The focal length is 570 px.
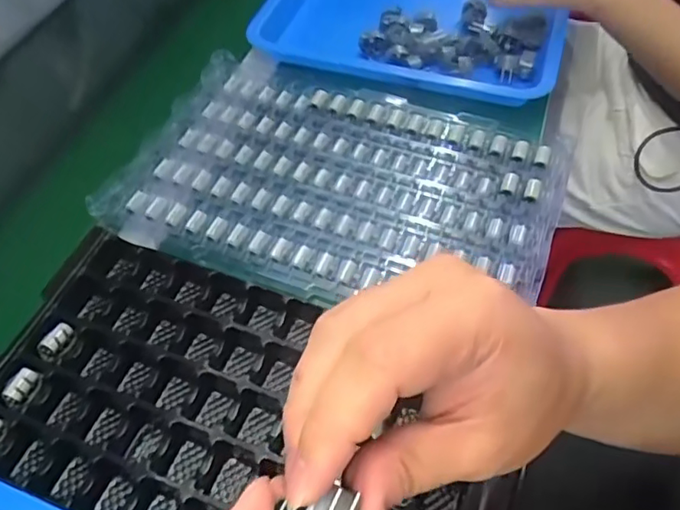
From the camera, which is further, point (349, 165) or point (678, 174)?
point (678, 174)

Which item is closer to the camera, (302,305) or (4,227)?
(302,305)

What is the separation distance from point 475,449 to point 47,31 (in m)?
1.658

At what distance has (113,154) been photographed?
1810 millimetres

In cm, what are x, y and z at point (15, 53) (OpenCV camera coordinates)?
(-85.8, -53.4, 151.8)

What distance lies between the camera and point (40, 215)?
71.38 inches

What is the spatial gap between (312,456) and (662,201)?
2.342 feet

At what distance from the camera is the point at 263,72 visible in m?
0.590

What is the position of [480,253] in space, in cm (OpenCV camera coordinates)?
(11.4, -0.2, 46.5)

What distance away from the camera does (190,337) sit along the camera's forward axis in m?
0.428

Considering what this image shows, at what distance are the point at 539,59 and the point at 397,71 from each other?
0.173 meters

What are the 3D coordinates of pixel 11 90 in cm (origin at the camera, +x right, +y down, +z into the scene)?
(-90.0, -45.1, 157.4)

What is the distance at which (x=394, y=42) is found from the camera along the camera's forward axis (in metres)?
0.616

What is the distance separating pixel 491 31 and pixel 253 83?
0.272 m

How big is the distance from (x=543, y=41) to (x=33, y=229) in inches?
66.24

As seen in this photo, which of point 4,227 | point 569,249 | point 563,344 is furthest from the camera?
point 4,227

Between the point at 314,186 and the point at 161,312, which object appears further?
the point at 314,186

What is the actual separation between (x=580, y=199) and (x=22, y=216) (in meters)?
1.657

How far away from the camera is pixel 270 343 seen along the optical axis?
0.410 metres

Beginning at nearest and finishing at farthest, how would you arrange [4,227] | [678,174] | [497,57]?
[497,57] < [678,174] < [4,227]

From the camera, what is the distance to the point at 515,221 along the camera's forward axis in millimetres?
479

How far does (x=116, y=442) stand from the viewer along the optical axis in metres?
0.377

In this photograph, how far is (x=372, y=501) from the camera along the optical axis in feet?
0.598
